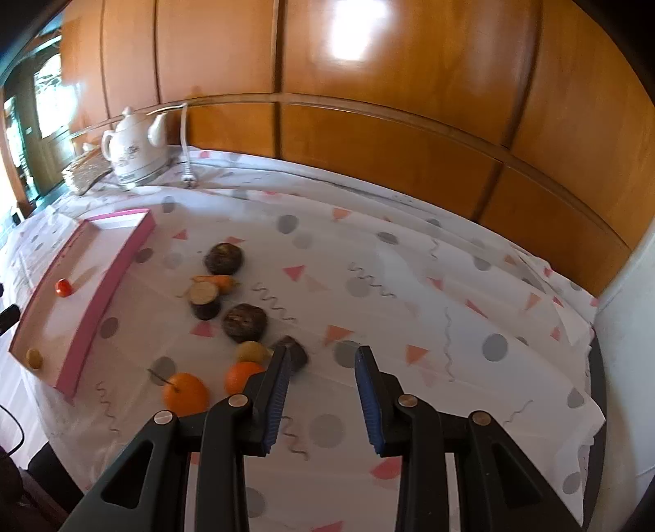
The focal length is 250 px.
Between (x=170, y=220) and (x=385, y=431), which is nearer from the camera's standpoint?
(x=385, y=431)

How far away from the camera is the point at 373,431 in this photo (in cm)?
7.0

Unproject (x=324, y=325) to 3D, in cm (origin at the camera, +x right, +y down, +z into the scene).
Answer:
(0.2, 4.2, 26.0)

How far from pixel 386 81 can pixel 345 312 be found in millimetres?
342

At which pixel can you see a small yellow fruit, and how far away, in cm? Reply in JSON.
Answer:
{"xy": [251, 351], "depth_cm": 21.1}

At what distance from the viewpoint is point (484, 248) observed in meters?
0.36

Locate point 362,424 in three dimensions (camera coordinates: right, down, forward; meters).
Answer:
(0.036, 0.122, 0.196)

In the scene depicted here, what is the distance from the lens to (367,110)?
325mm

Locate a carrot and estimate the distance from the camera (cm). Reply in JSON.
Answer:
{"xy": [221, 281], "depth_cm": 26.1}

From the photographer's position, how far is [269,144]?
43.6 cm

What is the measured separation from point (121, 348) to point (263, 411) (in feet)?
0.81

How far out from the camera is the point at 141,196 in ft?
1.21

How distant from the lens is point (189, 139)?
1.588 ft

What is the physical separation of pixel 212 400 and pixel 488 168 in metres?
0.47

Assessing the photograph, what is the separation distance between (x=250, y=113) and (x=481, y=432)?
545mm

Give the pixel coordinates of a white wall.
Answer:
[626, 368]

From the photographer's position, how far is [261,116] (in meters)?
0.39

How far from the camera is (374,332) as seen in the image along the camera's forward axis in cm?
25.8

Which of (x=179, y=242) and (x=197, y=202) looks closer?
(x=179, y=242)

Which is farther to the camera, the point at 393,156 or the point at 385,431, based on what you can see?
the point at 393,156
